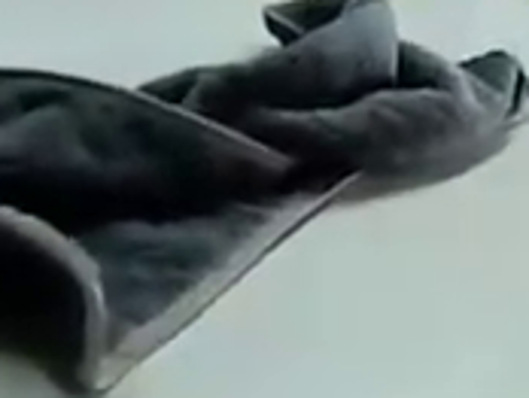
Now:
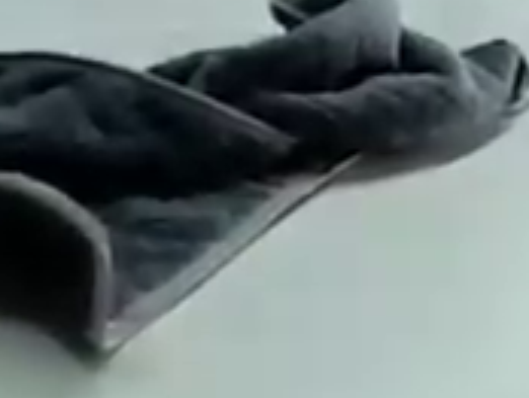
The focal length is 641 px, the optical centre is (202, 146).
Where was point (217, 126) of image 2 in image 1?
[211, 146]
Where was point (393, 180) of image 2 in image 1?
[392, 200]
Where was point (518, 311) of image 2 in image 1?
[521, 337]
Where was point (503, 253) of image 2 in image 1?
[504, 276]
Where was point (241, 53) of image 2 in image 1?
[236, 70]
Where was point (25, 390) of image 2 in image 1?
out of view
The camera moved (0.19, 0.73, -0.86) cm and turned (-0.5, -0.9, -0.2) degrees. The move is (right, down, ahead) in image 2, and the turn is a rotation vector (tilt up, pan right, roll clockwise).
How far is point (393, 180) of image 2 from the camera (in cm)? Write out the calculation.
Match in image 1: (392, 200)
Lens distortion: too large to triangulate
Estimated depth ≈ 34.6 cm
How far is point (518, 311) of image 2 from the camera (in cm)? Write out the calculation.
Match in image 1: (521, 337)
Lens distortion: too large to triangulate
Estimated depth ≈ 23.0 cm
